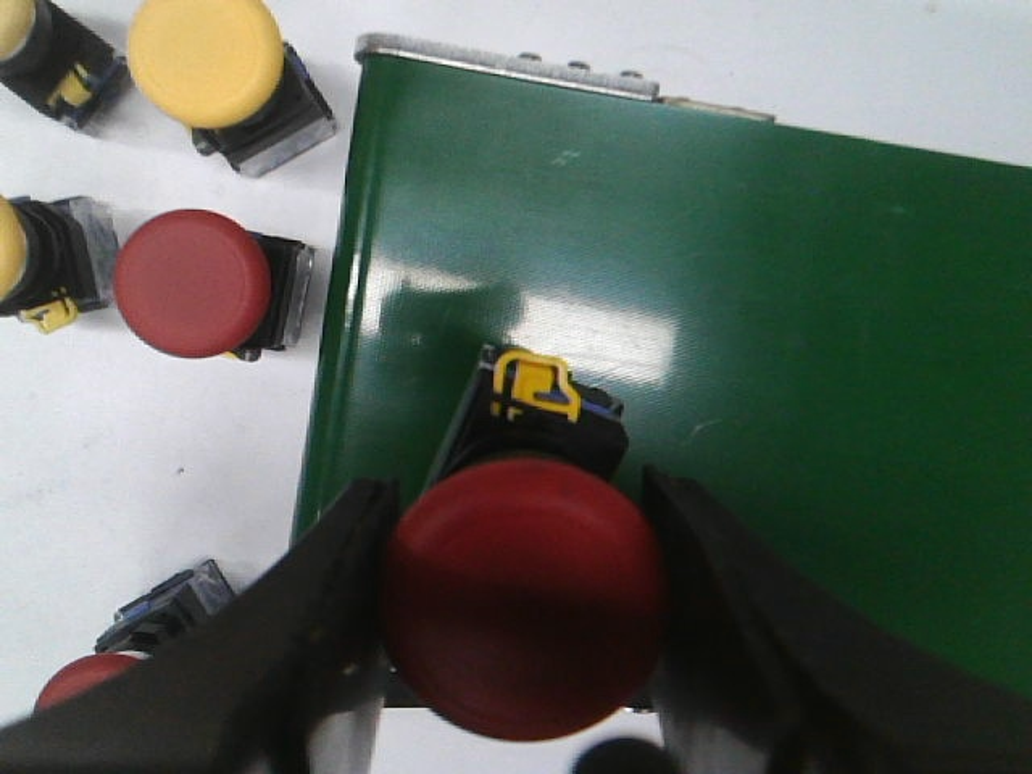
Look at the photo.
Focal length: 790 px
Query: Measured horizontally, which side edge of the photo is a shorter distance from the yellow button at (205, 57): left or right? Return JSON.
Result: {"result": "left"}
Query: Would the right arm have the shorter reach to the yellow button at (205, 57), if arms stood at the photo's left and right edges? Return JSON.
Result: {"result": "no"}
